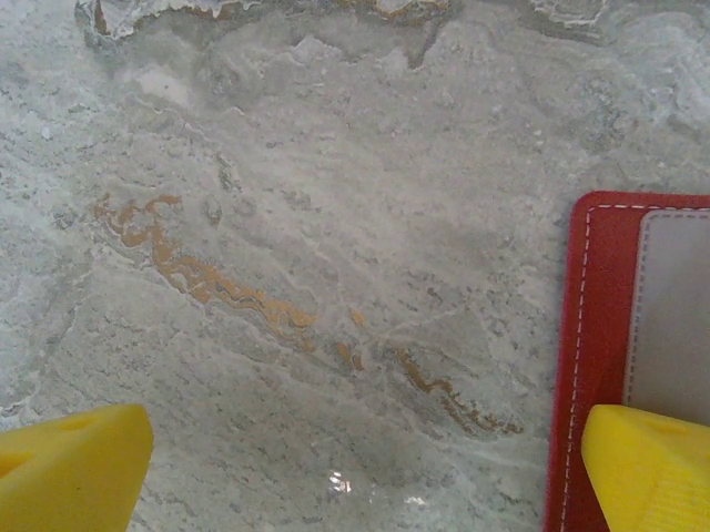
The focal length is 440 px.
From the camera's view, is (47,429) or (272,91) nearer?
(47,429)

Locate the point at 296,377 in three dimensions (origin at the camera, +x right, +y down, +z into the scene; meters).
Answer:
(-0.016, 0.028, 0.110)

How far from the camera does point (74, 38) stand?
0.408 ft

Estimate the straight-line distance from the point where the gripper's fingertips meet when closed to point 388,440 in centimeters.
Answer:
1.5

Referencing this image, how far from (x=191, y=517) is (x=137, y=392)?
0.120ft

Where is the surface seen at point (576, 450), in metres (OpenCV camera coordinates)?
(0.048, 0.041, 0.096)

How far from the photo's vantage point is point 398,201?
105mm

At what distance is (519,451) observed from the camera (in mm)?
99

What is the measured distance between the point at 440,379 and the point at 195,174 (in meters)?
0.082

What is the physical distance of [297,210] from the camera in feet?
0.361

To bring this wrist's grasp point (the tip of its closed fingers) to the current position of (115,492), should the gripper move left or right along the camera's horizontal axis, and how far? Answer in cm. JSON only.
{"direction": "left", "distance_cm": 4.8}

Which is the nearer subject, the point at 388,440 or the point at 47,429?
the point at 47,429

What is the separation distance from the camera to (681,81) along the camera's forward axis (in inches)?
3.62

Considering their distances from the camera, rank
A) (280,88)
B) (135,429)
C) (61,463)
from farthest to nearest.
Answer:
1. (280,88)
2. (135,429)
3. (61,463)

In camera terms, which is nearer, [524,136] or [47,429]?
[47,429]

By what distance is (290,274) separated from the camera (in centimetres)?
11.0

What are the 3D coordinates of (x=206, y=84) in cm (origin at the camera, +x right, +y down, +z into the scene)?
(-4.1, -4.9, 11.5)

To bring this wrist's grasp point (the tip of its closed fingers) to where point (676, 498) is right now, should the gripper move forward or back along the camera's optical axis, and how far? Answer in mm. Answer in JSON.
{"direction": "back", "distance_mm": 26}

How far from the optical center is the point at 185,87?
4.60 inches

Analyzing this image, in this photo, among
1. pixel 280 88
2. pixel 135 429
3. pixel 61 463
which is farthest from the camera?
pixel 280 88

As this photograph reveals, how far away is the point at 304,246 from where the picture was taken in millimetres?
110

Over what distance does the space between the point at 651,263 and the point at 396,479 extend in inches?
2.99

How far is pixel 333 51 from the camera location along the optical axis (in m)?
0.108

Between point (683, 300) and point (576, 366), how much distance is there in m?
0.026

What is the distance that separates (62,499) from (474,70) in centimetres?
11.6

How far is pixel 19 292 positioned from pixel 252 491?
0.299 ft

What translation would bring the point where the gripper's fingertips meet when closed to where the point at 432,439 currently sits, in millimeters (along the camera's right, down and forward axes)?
(16, 6, 10)
